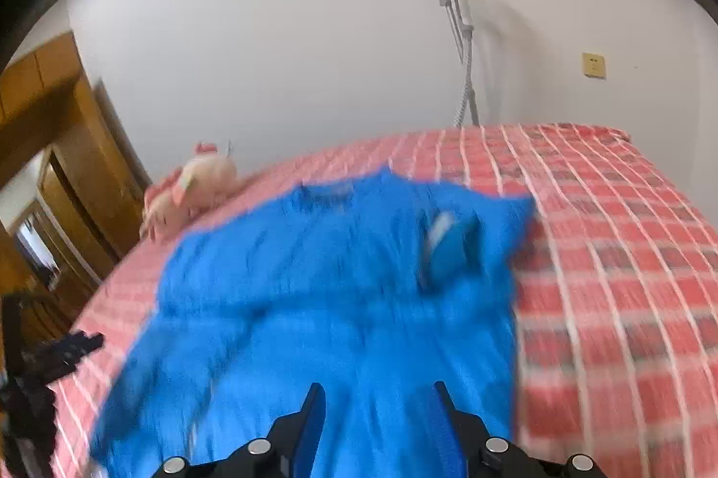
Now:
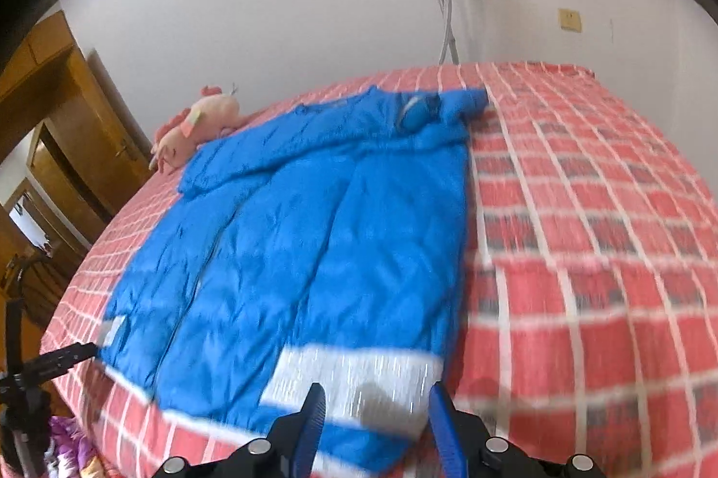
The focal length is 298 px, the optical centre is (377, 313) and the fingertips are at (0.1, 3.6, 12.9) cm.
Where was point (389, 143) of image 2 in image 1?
[408, 310]
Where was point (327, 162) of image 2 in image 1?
[323, 332]
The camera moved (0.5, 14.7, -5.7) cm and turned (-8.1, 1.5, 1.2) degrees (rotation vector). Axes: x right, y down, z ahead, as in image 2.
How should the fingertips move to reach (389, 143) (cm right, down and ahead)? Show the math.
In image 1: (408, 310)
Lens distortion: too large to triangulate
Depth ≈ 28.2 cm
Right of the camera ≈ 1.3 cm
Down from the camera ≈ -18.2 cm
Offset = (right, down, depth) - fingertips = (1.3, -18.2, 28.2) - (0.1, 3.6, 12.9) = (1.2, -21.8, 15.3) cm
Would closing now pinch that exact spot? no
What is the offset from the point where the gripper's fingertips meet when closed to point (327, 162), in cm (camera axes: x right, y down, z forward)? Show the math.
In image 1: (323, 332)
Lens distortion: too large to triangulate
Depth ≈ 28.7 cm
Right of the camera ≈ -5.4 cm
Down from the camera ≈ -16.2 cm
Offset = (right, down, depth) - fingertips = (-5.4, -16.2, 28.7) - (0.1, 3.6, 12.9) = (-5.5, -19.8, 15.8) cm
Would closing now pinch that exact spot? no
